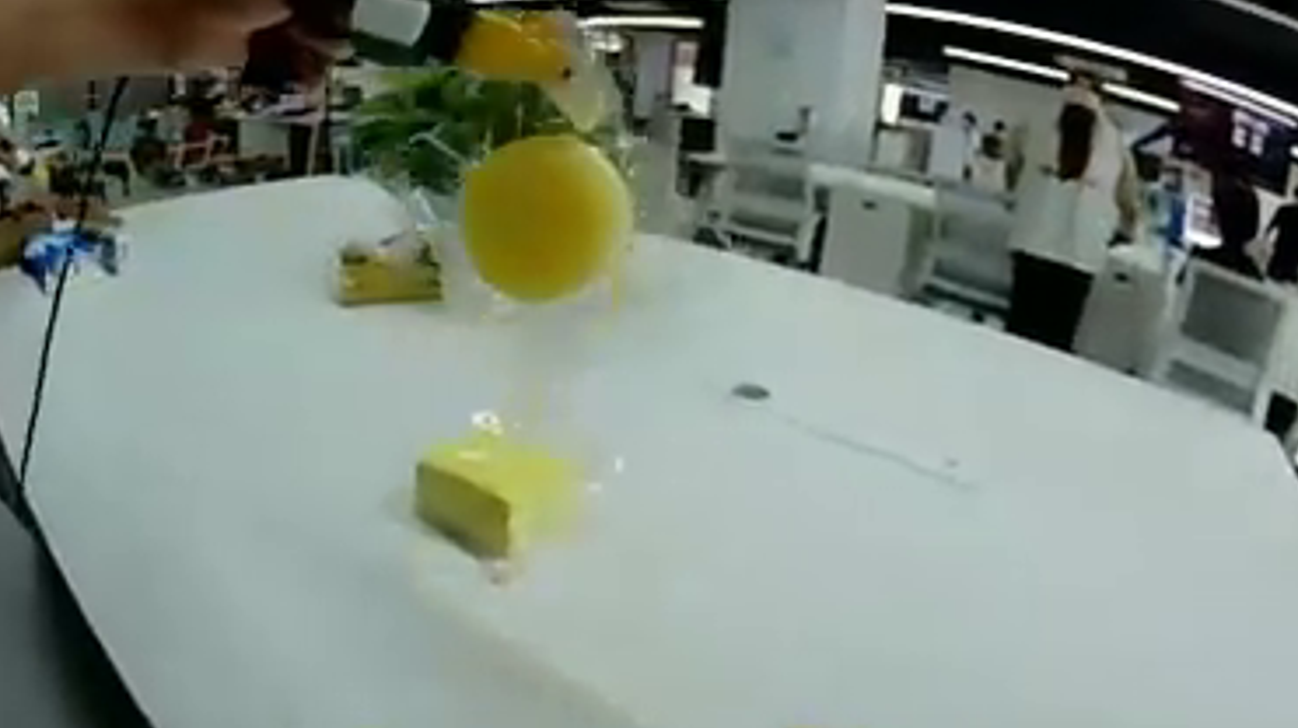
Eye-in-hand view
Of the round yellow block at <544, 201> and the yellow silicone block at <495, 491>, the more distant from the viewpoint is the yellow silicone block.
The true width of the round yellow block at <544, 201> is 7.6 centimetres.
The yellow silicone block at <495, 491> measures 9.7 centimetres across.
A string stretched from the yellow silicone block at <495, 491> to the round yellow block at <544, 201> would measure 19.7 centimetres.
